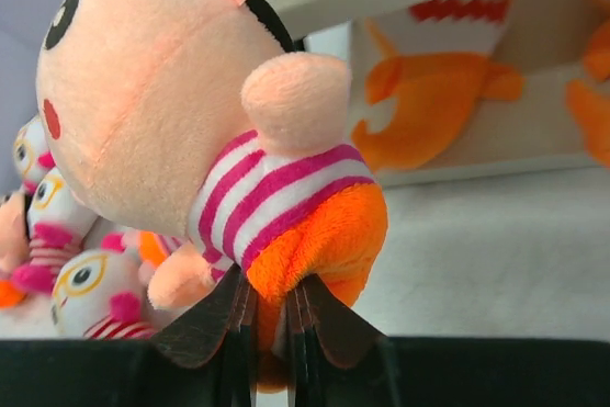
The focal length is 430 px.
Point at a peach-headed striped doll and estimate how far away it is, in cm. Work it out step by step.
Location: (196, 132)
Opposite edges: (64, 4), (360, 292)
Size in pixels = sqrt((360 - 64)^2 + (292 - 4)^2) = 413 px
True size ≈ 13.5 cm
Distance from the camera = focal length * true size / size in pixels = 430 * 13.5 / 413 = 14.1 cm
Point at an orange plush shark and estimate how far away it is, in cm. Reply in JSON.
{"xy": [438, 69], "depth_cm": 33.4}
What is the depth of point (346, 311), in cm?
9.4
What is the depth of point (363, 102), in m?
0.37
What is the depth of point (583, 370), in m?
0.03
